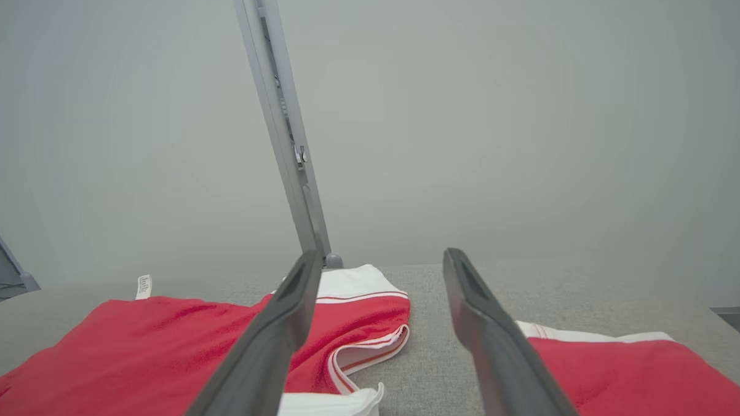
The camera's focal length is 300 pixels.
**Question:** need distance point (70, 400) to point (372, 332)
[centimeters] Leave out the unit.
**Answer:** 26.1

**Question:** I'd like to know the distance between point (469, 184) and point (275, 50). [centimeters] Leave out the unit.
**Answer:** 45.9

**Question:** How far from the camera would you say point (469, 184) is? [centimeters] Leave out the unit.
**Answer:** 62.9

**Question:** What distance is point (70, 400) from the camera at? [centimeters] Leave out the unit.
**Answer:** 23.5

